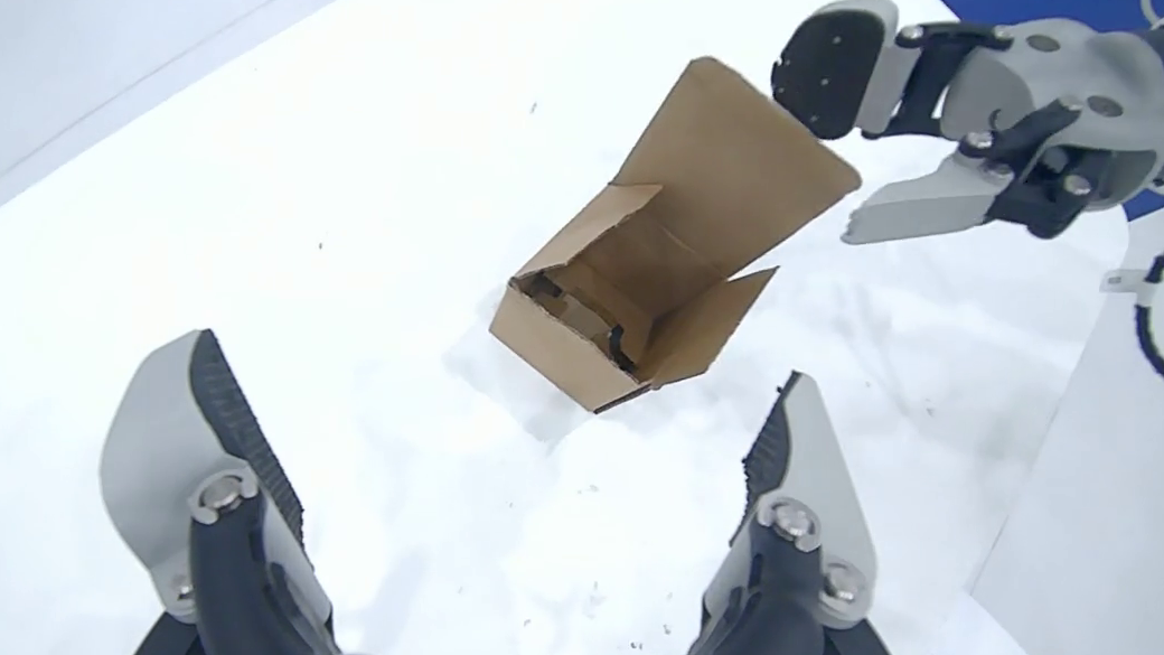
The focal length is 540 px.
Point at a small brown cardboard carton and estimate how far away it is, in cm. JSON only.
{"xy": [628, 305], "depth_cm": 34.6}
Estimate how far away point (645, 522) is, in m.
0.320
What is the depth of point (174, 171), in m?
0.317
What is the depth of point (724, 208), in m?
0.248
